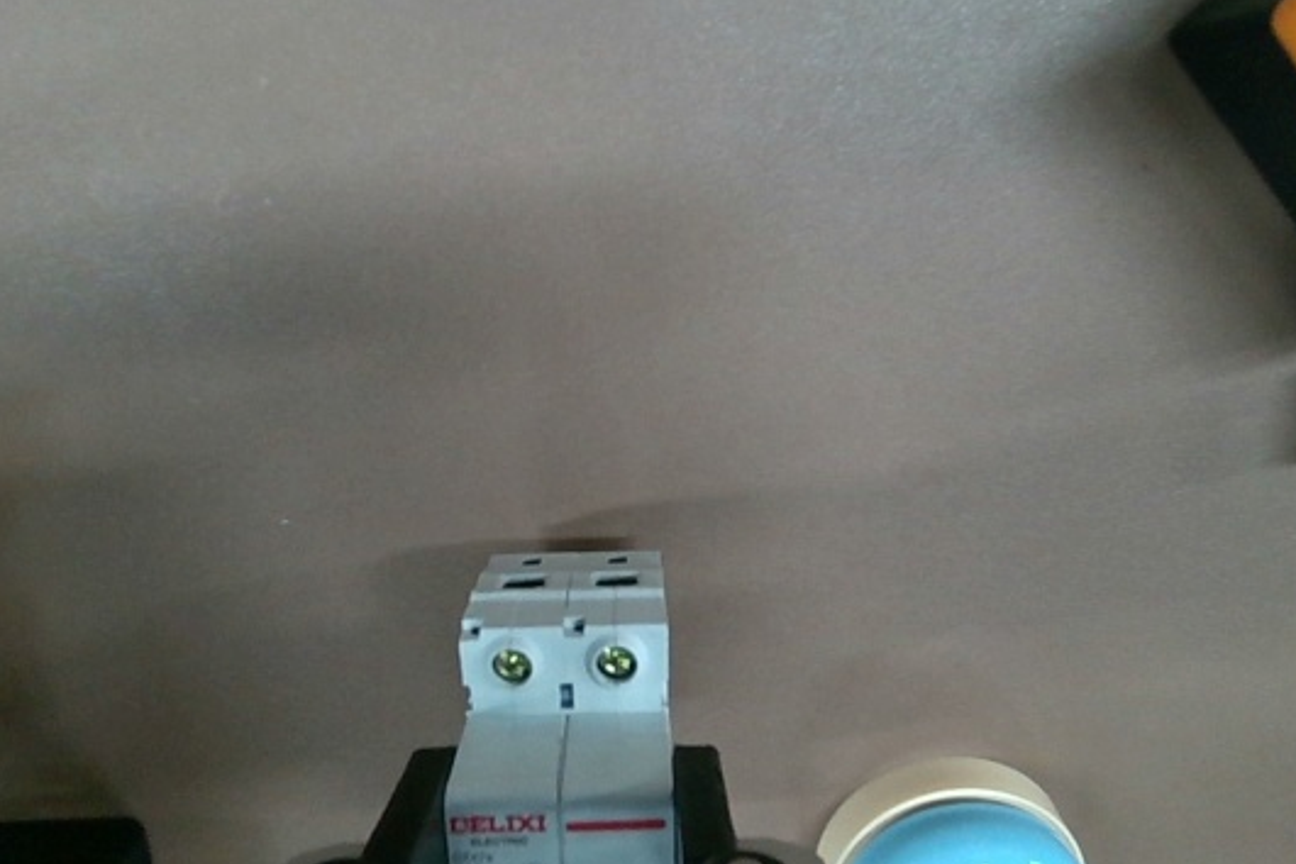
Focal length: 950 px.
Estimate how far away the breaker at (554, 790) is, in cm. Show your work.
Real size ≈ 3.4 cm
Edges: (446, 797), (671, 784)
Size in pixels = √((671 - 446)² + (797 - 784)²) = 225 px
Distance from the camera = focal length · real size / size in pixels = 950 · 3.4 / 225 = 14.4 cm
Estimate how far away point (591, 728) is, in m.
0.16
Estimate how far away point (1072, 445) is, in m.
0.20
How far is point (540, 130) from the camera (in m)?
0.19
